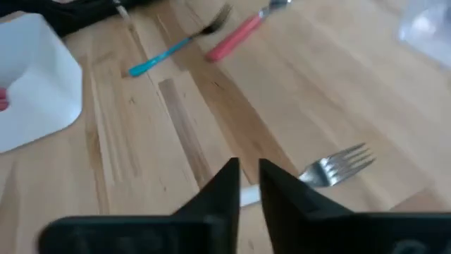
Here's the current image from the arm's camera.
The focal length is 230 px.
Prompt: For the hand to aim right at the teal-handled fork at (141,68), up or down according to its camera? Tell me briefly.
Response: Up.

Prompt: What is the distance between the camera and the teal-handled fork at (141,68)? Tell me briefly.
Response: 32.0 cm, roughly.

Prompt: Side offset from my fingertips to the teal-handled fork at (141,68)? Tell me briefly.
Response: Approximately 13.5 cm to the left.

